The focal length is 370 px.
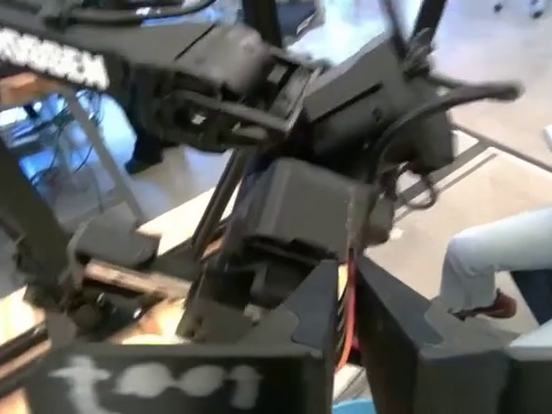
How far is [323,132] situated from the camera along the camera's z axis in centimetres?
21.1

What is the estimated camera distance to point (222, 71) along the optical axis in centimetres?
21.3

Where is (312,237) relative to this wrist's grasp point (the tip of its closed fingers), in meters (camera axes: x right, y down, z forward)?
(-0.005, -0.007, 0.050)

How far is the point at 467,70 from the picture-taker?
282.2 cm

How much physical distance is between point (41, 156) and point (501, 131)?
2801mm

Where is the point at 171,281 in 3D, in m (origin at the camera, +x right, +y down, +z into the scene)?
(-0.055, 0.040, 0.204)

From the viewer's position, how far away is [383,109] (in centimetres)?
18.8

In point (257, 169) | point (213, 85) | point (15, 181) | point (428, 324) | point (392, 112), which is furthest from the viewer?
point (15, 181)

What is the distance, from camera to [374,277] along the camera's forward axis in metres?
0.088

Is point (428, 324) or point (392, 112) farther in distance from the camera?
point (392, 112)

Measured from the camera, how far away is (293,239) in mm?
159

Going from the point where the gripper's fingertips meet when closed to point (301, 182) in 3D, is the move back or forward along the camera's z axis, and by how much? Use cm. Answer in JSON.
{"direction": "forward", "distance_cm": 5.4}

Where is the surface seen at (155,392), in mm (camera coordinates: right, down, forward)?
(-12, 18, 37)

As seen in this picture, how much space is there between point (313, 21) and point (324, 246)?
3.644m

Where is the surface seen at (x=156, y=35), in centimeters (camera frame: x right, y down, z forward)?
(-7.3, -10.7, 23.9)

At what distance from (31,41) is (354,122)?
20.7 centimetres

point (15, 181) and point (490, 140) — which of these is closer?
point (15, 181)

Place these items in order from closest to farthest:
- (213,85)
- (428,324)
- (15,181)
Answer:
(428,324) < (213,85) < (15,181)

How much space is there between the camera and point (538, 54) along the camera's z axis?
9.275 ft

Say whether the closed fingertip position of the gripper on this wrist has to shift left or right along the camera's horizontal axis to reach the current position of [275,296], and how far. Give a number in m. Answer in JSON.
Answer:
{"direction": "left", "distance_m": 0.021}

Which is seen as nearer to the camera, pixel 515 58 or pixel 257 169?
pixel 257 169

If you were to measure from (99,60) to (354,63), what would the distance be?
153 mm

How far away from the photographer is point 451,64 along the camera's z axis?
2937 millimetres

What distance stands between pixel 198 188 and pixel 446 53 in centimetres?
246.2

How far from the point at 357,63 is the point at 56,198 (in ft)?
7.611

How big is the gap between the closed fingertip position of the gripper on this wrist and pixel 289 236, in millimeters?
52

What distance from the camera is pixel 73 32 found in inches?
9.60
